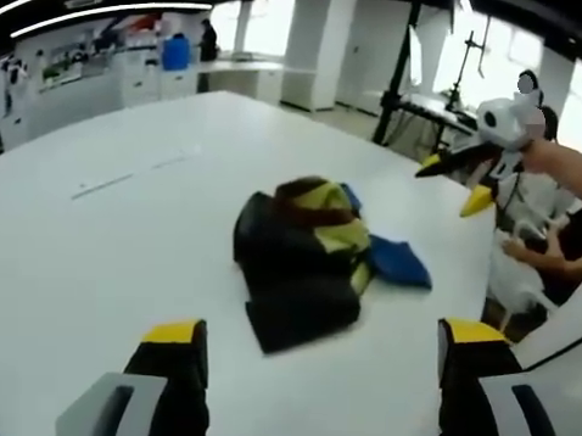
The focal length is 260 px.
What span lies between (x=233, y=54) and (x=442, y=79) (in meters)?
3.868

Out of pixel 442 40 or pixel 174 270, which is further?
pixel 442 40

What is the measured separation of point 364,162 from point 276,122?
1.061ft

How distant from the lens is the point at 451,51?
3.062 m

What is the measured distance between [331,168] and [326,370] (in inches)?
16.15

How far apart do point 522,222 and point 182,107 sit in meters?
1.591

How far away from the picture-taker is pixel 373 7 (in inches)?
136.93

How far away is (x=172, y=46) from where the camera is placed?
6.506 ft

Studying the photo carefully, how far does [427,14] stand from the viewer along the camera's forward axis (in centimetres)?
297.0

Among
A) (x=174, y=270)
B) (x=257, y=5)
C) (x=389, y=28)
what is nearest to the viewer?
(x=174, y=270)

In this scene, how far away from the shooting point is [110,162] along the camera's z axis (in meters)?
0.445

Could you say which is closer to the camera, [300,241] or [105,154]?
[300,241]

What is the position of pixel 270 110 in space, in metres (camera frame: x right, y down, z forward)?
(-0.079, -0.386, 0.876)

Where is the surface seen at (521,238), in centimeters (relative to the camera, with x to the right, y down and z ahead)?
(105.5, 9.9, 84.0)

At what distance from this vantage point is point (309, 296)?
0.231 metres

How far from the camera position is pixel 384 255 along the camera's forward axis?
0.984 ft

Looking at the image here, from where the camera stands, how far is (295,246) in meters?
0.240
